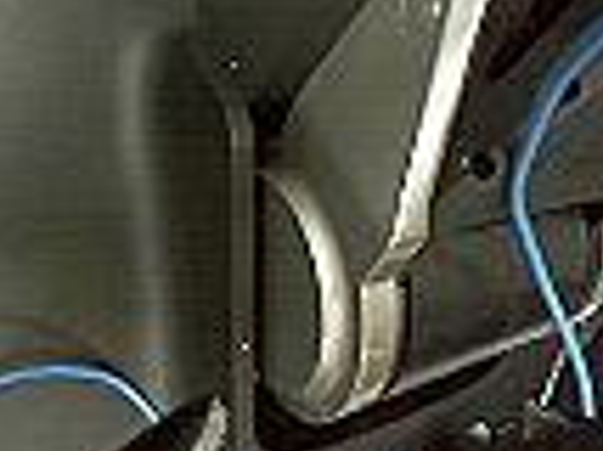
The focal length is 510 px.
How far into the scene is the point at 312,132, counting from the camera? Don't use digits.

Nineteen centimetres

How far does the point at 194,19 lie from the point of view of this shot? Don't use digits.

Twenty-two centimetres

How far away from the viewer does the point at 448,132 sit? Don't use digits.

Sixteen centimetres

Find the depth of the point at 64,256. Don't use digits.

Twenty-one centimetres

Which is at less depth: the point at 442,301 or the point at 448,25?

The point at 448,25

